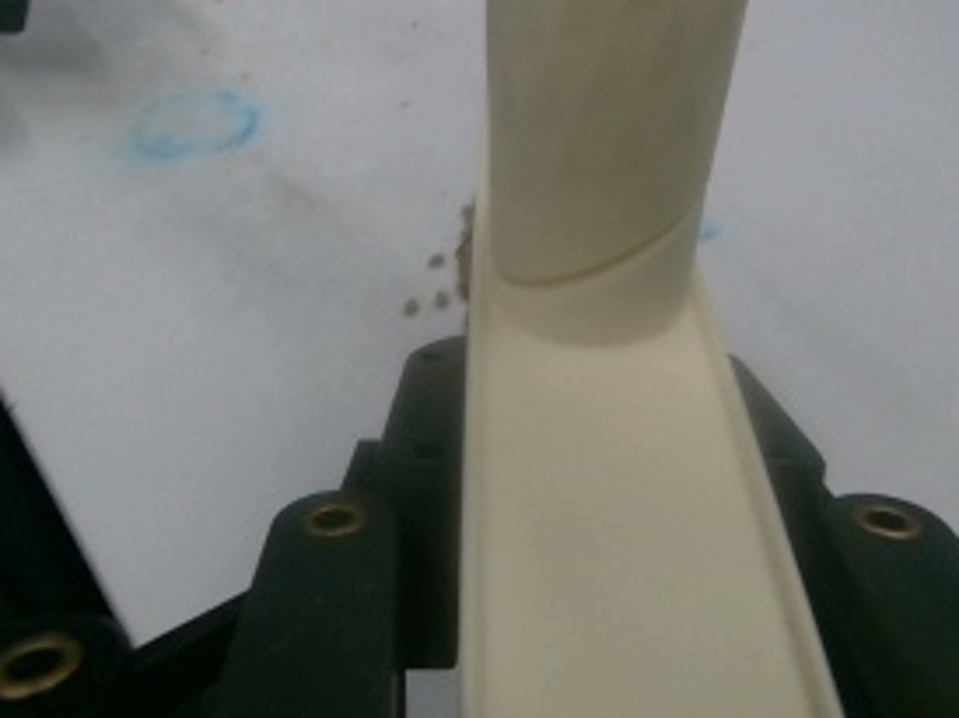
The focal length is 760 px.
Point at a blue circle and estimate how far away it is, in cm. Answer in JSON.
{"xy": [201, 124], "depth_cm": 30.9}
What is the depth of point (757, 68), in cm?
35.0
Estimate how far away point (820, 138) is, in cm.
32.0
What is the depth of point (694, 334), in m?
0.094
